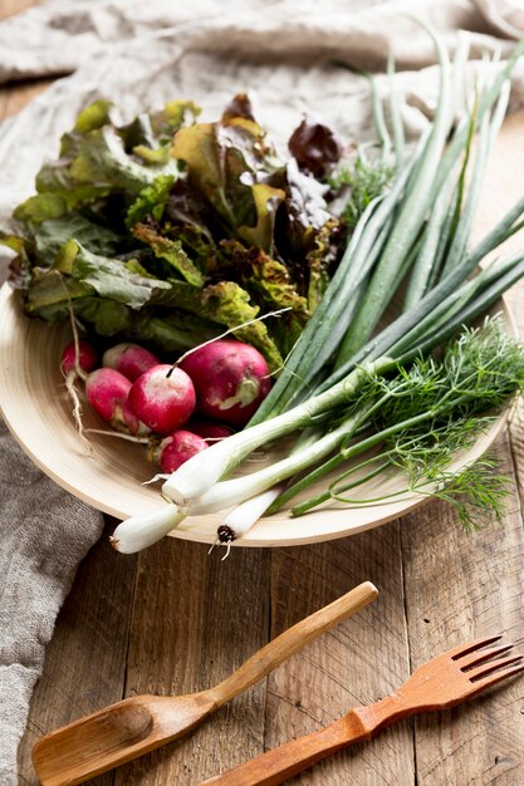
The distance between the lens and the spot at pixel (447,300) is 80.6 cm.
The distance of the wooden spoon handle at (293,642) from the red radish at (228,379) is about 16.5 cm.
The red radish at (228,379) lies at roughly 77.9 cm from the camera.
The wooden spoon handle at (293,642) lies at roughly 68.2 cm from the camera.
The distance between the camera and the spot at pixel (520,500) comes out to 80.6 cm.
